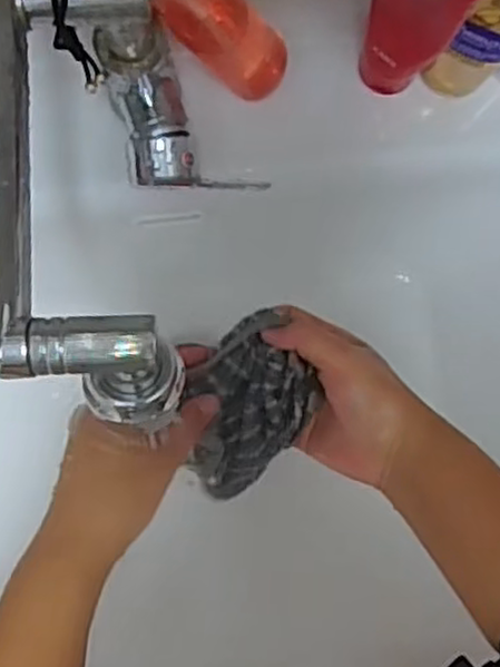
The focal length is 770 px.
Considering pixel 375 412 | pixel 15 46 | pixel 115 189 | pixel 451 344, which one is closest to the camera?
pixel 15 46

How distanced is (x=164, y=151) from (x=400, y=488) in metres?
0.24

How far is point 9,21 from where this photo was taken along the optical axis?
1.213 ft

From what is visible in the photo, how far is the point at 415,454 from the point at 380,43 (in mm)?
246

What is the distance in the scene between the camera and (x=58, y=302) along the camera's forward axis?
1.791 feet

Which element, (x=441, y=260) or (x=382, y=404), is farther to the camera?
(x=441, y=260)

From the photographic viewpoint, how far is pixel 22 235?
35.3cm

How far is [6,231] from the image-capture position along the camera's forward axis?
345 millimetres

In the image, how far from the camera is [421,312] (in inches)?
24.10

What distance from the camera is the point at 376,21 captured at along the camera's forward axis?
1.502ft

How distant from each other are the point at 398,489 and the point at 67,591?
17.9cm

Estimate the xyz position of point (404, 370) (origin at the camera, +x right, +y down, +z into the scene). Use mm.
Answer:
(125, 30, 621)

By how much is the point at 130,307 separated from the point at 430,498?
277 mm

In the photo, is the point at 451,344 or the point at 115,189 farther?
the point at 451,344

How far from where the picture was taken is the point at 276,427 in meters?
0.45

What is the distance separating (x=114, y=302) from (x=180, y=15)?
0.21 m

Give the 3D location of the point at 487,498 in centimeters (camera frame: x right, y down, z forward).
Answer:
(12.0, 8.3, 38.5)

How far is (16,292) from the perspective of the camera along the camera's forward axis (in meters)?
0.34

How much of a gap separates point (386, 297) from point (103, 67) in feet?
0.96

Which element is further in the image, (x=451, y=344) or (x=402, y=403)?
(x=451, y=344)

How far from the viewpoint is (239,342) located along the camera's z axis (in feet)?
1.47

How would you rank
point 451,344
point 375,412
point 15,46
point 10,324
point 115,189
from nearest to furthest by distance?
point 10,324
point 15,46
point 375,412
point 115,189
point 451,344

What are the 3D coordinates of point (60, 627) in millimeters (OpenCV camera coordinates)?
(-90, 140, 368)
